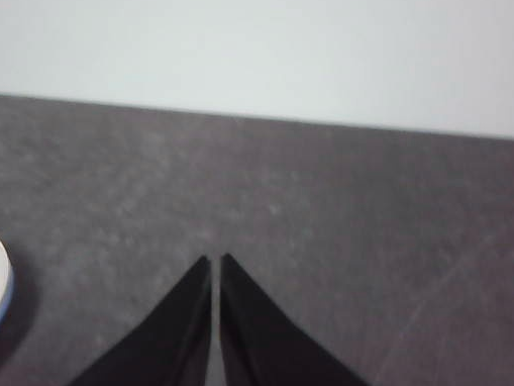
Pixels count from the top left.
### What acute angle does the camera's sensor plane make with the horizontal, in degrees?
60

